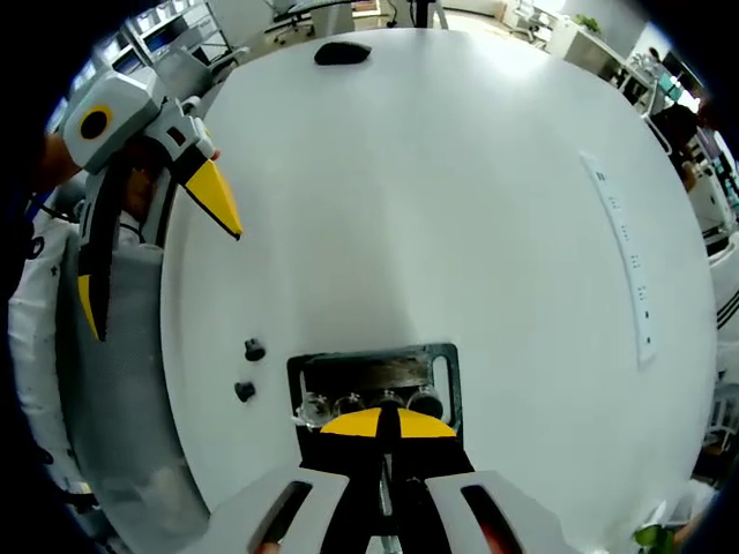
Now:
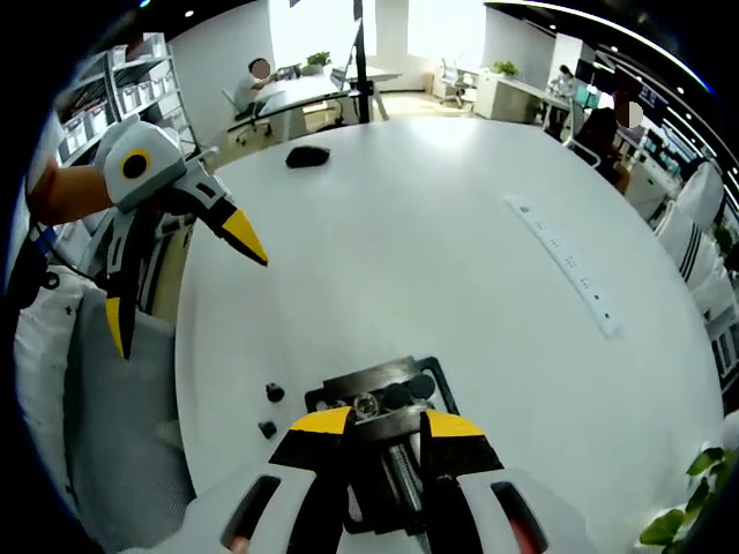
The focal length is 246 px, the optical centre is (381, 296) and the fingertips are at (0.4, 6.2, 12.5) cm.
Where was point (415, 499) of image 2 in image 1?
[386, 501]
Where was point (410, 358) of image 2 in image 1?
[422, 352]
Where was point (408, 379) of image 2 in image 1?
[412, 384]
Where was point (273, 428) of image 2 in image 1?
[251, 391]
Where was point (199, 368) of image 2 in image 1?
[181, 311]
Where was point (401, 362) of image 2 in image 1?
[409, 360]
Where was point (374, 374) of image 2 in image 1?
[374, 368]
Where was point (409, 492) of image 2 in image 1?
[382, 494]
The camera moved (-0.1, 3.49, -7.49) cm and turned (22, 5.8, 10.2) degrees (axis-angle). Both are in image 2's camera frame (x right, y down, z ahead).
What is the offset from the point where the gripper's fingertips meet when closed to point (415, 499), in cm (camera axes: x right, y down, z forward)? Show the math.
Same point in image 1: (386, 501)
Lens distortion: too large to triangulate
Depth by eye ≈ 14.1 cm
Right of the camera ≈ 2.6 cm
Down from the camera ≈ 15.7 cm
Offset = (right, down, depth) − fingertips = (2.6, 15.7, 14.1) − (0.4, 6.2, 12.5) = (2.2, 9.5, 1.6) cm
Would closing now pinch that exact spot? no
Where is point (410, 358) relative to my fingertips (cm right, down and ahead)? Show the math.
Same point in image 1: (422, 352)
Lens distortion: small
With the camera's turn undone = (422, 352) rotated by (-22, -5.8, -10.2) degrees = (422, 457)
Shift in y = 457 − 358 = 99 px
Pixels from centre = 457 − 296 = 161 px
Depth = (focal length × move down − pixels from centre × move ahead) ÷ shift = (246 × 3.49 − 161 × (-7.49)) ÷ 99 = (858.54 − (-1205.89)) ÷ 99 = 2064.43 ÷ 99 = 20.9 cm
Right of the camera = (x − centre x) × depth ÷ focal length = (410 − 381) × 20.9 ÷ 246 = 2.5 cm
Down from the camera = (y − centre y) × depth ÷ focal length = (358 − 296) × 20.9 ÷ 246 = 5.3 cm
Offset = (right, down, depth) − fingertips = (2.5, 5.3, 20.9) − (0.4, 6.2, 12.5) = (2.1, -0.9, 8.4) cm
Would closing now pinch that exact spot? no
